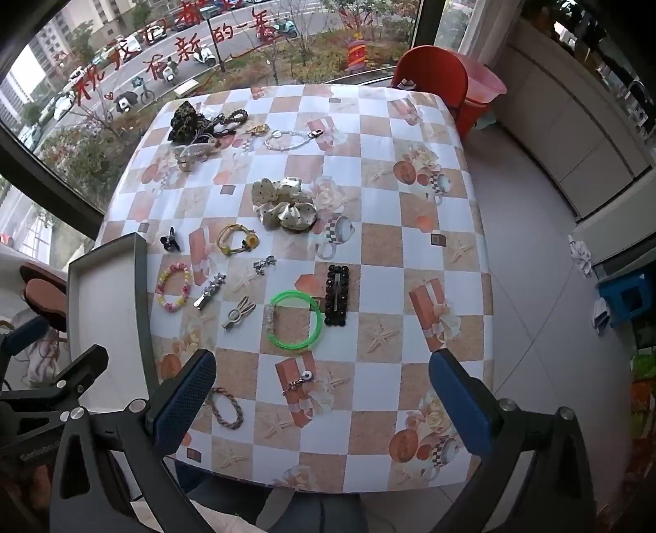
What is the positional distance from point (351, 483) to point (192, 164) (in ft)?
1.965

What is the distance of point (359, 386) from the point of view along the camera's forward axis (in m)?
0.306

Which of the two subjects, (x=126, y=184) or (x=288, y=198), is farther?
(x=126, y=184)

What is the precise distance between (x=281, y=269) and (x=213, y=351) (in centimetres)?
15.2

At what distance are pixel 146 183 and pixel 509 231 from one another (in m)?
1.389

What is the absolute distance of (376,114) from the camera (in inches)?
17.14

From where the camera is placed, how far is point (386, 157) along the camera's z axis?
401 mm

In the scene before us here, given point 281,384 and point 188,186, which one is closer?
point 281,384

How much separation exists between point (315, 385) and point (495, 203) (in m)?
1.229

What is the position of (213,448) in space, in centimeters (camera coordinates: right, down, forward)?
(-15.5, 24.2, 27.9)

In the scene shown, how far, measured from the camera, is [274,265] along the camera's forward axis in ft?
1.152

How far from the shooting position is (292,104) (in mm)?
450

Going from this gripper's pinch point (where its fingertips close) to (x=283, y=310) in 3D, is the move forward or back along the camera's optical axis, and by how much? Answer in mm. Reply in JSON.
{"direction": "forward", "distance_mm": 205}

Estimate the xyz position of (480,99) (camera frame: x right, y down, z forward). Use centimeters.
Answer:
(76.4, -87.1, 79.3)

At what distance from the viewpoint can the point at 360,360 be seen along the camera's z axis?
0.316 metres

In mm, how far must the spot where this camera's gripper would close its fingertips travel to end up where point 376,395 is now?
219

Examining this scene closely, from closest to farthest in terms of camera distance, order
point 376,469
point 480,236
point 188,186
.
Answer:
point 376,469 < point 480,236 < point 188,186

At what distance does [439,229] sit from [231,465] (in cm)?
47.5

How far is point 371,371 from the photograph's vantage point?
311 mm

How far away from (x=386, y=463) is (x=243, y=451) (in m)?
0.199

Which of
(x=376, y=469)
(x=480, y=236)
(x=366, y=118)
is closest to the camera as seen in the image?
(x=376, y=469)

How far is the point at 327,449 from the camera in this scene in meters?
0.282

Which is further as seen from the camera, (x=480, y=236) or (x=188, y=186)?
(x=188, y=186)

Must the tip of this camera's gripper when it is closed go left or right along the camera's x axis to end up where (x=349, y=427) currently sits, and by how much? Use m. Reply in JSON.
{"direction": "right", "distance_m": 0.036}

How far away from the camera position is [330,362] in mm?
316

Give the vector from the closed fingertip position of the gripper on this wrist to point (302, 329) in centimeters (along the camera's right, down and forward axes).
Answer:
(-2.6, 2.8, 19.8)

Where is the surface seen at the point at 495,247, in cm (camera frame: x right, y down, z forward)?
(78.3, -14.6, 93.7)
